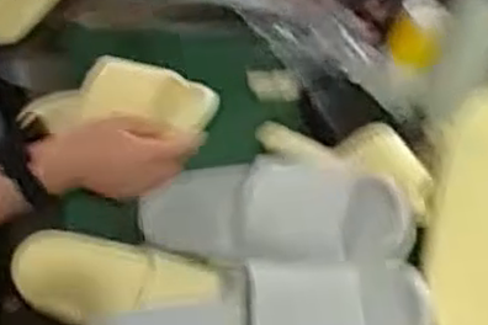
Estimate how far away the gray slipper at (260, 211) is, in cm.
84.5
